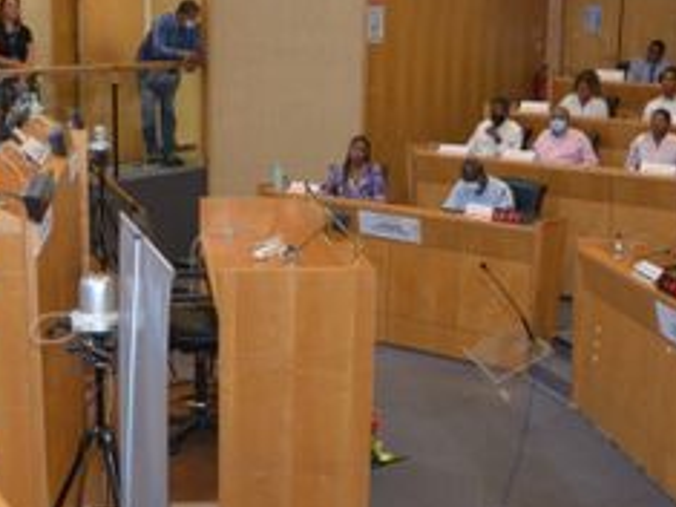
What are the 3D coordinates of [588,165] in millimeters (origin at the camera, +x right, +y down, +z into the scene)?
(1976, -693, 9785)

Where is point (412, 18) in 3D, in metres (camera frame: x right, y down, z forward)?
(0.78, -2.46, 12.96)

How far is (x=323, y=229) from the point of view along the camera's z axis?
19.8ft

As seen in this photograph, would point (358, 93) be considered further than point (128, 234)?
Yes

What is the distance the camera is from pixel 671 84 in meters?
11.7

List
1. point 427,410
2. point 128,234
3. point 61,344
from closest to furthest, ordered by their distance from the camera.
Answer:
point 128,234 < point 61,344 < point 427,410

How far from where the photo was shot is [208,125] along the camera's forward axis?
39.5 ft

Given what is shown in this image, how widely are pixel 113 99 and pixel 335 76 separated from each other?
236 cm

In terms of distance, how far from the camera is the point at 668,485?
6315 millimetres

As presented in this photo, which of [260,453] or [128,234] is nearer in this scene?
[128,234]

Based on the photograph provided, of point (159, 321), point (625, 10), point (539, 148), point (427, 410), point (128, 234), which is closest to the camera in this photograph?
point (159, 321)

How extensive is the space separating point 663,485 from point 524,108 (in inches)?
234

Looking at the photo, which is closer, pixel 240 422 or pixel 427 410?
pixel 240 422

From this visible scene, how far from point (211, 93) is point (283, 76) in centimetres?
72

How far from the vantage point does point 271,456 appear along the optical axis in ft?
16.9

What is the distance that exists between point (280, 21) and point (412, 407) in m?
5.58

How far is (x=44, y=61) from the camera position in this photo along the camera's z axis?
1254 centimetres

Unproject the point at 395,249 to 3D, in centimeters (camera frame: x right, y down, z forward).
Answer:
(41, -3, 876)

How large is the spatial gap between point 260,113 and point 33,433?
26.8 feet

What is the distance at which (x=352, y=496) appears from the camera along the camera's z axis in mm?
5209

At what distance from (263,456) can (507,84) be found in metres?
10.5

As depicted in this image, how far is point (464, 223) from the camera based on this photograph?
839 cm

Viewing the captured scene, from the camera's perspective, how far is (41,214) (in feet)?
14.2
